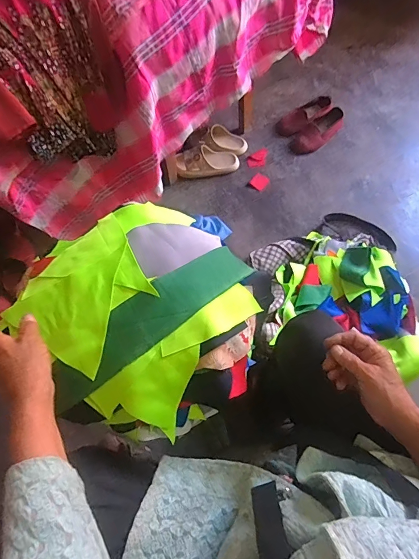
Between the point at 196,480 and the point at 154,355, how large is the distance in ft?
0.601

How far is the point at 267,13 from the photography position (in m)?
0.867

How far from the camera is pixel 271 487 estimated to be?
1.436 ft

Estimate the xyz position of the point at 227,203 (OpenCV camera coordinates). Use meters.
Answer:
(0.058, -0.246, 1.196)

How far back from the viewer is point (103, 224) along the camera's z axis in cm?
58.8

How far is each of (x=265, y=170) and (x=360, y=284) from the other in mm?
543

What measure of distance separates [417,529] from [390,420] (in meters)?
0.158

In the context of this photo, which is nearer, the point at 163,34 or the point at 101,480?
the point at 101,480

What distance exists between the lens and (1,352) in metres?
0.390

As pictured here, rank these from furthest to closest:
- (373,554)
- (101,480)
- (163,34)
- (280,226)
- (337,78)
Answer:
(337,78)
(280,226)
(163,34)
(101,480)
(373,554)

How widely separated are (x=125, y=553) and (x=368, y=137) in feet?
4.641

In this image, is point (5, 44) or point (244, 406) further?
point (244, 406)

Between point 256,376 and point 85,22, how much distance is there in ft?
2.605

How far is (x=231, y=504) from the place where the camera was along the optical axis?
1.554 feet

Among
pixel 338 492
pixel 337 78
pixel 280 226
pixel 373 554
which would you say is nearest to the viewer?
pixel 373 554

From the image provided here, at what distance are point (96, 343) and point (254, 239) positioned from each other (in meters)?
0.726

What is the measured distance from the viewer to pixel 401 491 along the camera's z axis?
0.398 m

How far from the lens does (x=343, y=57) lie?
58.09 inches

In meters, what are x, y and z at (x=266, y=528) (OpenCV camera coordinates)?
(0.059, 0.257, 0.383)

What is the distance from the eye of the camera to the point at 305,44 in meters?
1.165

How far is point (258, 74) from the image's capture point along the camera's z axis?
97.3 cm

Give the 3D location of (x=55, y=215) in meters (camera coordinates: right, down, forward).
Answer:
(-0.377, -0.157, 0.910)

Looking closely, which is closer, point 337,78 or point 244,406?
point 244,406
